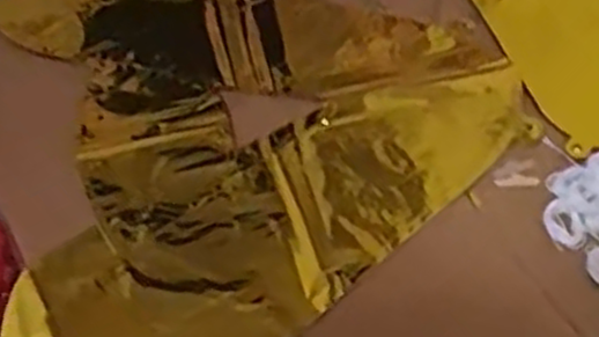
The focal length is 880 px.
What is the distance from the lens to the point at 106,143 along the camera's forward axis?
22.73 inches

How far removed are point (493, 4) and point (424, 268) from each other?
247mm

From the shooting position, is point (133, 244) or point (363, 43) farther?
point (363, 43)

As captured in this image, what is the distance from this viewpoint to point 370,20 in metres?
0.666

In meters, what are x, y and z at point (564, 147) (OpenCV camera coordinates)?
(0.170, -0.013, 0.558)

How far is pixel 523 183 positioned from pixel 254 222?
0.554ft

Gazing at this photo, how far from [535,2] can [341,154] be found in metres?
0.215

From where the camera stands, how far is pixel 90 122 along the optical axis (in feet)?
1.918

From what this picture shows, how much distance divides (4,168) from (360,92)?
64.7 cm

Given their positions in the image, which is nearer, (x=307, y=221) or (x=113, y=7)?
(x=307, y=221)

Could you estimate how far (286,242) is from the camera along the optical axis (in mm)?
522

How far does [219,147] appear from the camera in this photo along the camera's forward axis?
0.572m

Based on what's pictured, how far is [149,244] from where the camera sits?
1.747 feet

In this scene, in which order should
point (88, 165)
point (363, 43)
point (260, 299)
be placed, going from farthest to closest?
point (363, 43), point (88, 165), point (260, 299)

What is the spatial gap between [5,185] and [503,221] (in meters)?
0.780

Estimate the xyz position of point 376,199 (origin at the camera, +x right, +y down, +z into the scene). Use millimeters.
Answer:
(47, 19, 541)

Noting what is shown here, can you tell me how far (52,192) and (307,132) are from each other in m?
0.654

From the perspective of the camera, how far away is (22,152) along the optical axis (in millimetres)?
1080

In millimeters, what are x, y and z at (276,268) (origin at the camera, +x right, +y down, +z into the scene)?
(-13, 58, 513)

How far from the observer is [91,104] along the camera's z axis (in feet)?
2.011

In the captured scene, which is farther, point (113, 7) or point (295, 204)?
point (113, 7)

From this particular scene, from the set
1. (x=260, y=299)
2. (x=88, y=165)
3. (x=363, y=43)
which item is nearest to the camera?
(x=260, y=299)

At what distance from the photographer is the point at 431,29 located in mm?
648
